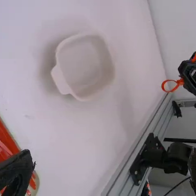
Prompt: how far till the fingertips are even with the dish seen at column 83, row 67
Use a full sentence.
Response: The axial distance from the jaws to the dish seen at column 83, row 67 is 34.4 cm.

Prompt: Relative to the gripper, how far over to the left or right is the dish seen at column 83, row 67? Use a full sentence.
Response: To be in line with the dish seen at column 83, row 67, the fingertips should slide 7.2 cm left.

